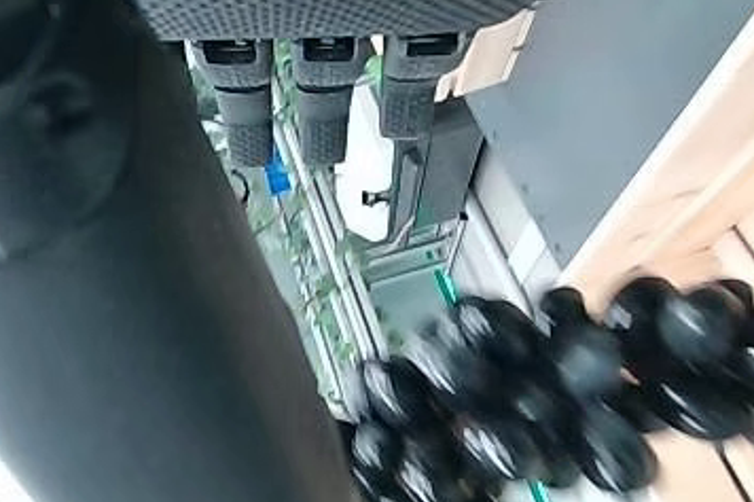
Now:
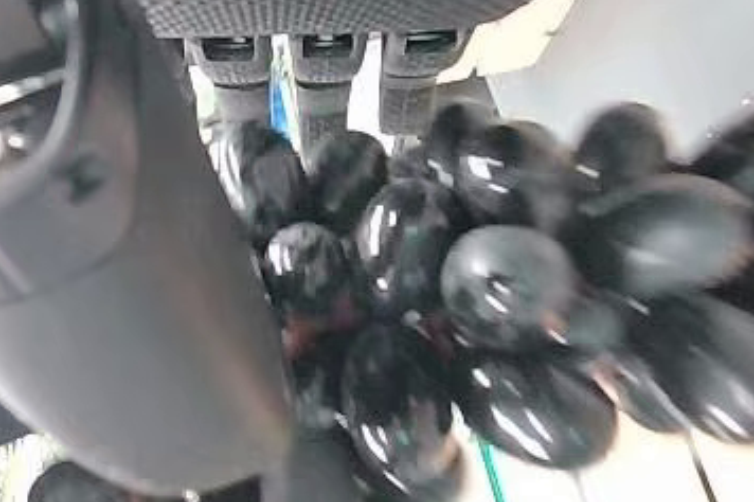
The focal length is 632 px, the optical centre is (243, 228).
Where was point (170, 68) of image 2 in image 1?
on the gripper
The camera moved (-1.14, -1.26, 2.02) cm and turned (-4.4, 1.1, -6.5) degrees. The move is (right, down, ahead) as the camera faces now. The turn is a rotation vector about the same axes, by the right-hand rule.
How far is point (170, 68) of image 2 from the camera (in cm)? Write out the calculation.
In image 1: it moves with the camera, so can't triangulate
Depth by eye ≈ 6.7 cm
